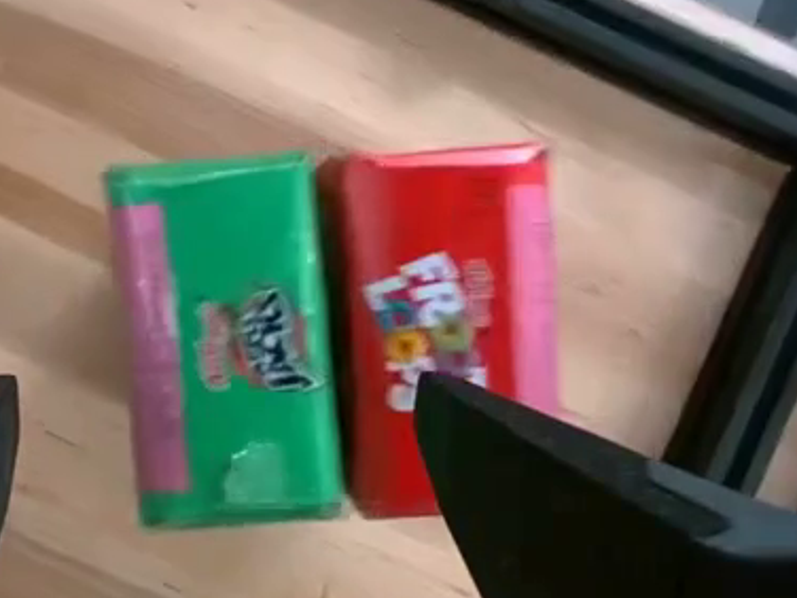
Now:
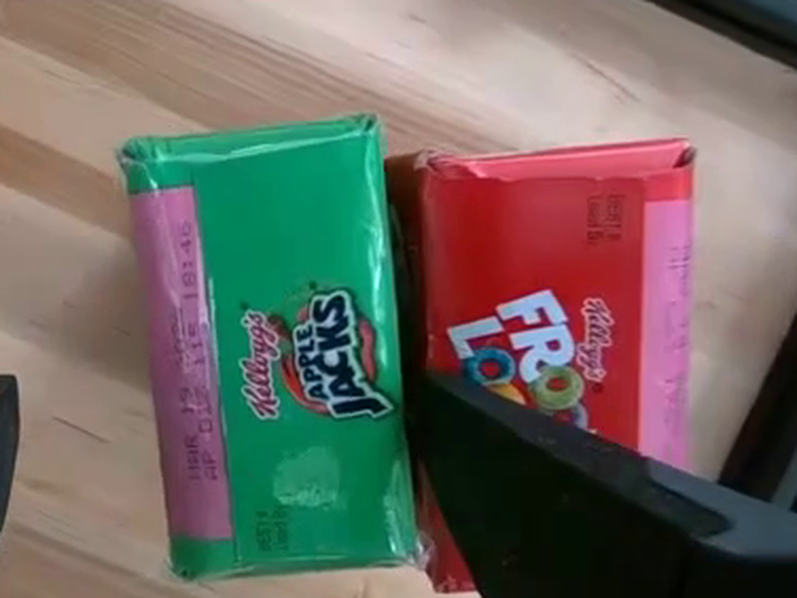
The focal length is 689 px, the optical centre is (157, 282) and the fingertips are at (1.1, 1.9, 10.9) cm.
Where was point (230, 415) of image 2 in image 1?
[187, 387]
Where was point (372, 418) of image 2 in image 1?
[302, 392]
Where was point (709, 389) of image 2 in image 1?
[639, 407]
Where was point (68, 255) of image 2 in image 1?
[54, 279]
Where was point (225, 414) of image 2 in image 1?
[184, 386]
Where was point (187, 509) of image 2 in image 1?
[153, 468]
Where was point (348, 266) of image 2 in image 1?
[283, 269]
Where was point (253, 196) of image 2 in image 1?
[209, 212]
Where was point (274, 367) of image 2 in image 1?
[223, 348]
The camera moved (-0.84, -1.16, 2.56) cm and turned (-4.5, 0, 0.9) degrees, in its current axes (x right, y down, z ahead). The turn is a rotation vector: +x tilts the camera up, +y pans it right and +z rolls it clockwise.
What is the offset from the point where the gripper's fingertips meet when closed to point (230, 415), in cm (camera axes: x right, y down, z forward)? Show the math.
Same point in image 1: (187, 387)
Lens distortion: small
Corrected for the turn = (187, 387) rotated by (4.5, 0, -0.9) degrees = (188, 332)
Disparity in y = 332 − 415 = -83 px
Pixels from centre = 332 − 282 = 50 px
Depth = (focal length × move down − pixels from centre × move ahead) ÷ disparity = (689 × (-1.16) − 50 × 2.56) ÷ (-83) = (-799.24 − 128) ÷ (-83) = -927.24 ÷ (-83) = 11.2 cm
Right of the camera = (x − centre x) × depth ÷ focal length = (230 − 157) × 11.2 ÷ 689 = 1.2 cm
Down from the camera = (y − centre y) × depth ÷ focal length = (415 − 282) × 11.2 ÷ 689 = 2.2 cm
Offset = (right, down, depth) − fingertips = (1.2, 2.2, 11.2) − (1.1, 1.9, 10.9) = (0.1, 0.3, 0.3) cm
Is that point where the fingertips would close? yes
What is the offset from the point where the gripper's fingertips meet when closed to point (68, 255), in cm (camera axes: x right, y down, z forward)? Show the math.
Same point in image 1: (54, 279)
Lens distortion: small
Corrected for the turn = (54, 279) rotated by (4.5, 0, -0.9) degrees = (53, 226)
Disparity in y = 226 − 255 = -29 px
Pixels from centre = 226 − 282 = -56 px
Depth = (focal length × move down − pixels from centre × move ahead) ÷ disparity = (689 × (-1.16) − (-56) × 2.56) ÷ (-29) = (-799.24 − (-143.36)) ÷ (-29) = -655.88 ÷ (-29) = 22.6 cm
Right of the camera = (x − centre x) × depth ÷ focal length = (68 − 157) × 22.6 ÷ 689 = -2.9 cm
Down from the camera = (y − centre y) × depth ÷ focal length = (255 − 282) × 22.6 ÷ 689 = -0.9 cm
Offset = (right, down, depth) − fingertips = (-2.9, -0.9, 22.6) − (1.1, 1.9, 10.9) = (-4.0, -2.8, 11.7) cm
Is that point where the fingertips would close? no
